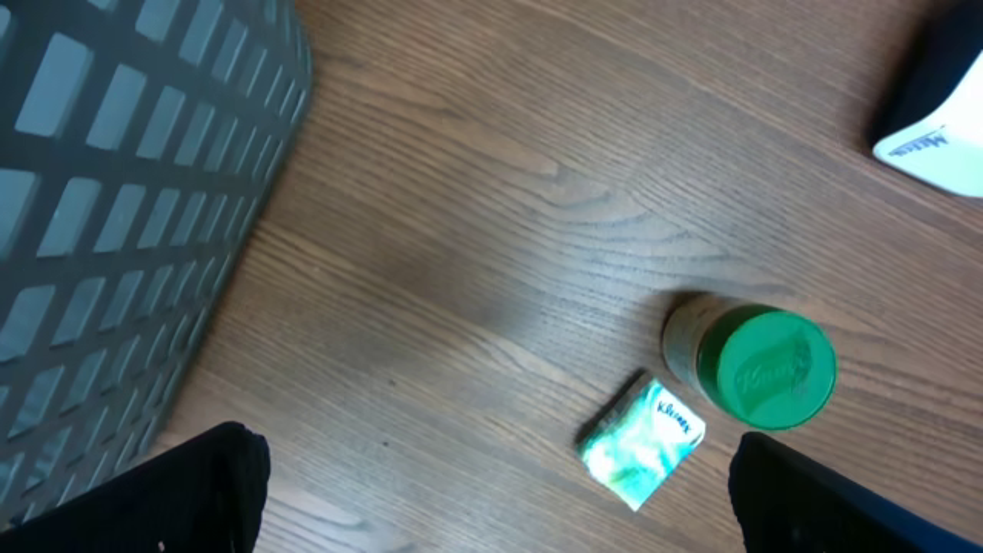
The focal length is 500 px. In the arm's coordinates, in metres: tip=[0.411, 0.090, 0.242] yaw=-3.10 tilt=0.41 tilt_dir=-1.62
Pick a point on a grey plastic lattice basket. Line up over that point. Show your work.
Grey plastic lattice basket: pixel (155, 86)
Spot straight below the gripper: (478, 308)
Gap right in the picture ≈ -0.107 m
Gap up in the picture ≈ 0.092 m
Picture right, in the arm's axes = (cos(yaw), sin(yaw)) = (cos(-3.10), sin(-3.10)) = (-0.999, -0.042)
Picture up, in the arm's axes = (-sin(yaw), cos(yaw)) = (0.042, -0.999)
Move = gap right * picture right + gap up * picture up = -0.107 * (-0.999, -0.042) + 0.092 * (0.042, -0.999) = (0.111, -0.087) m
Target = tip + move = (0.411, 0.090) + (0.111, -0.087) = (0.522, 0.003) m
Length of the move = sqrt(0.111^2 + (-0.087)^2) = 0.141 m
Lined up to begin with (within 0.02 m)? 0.141 >= 0.02, so no
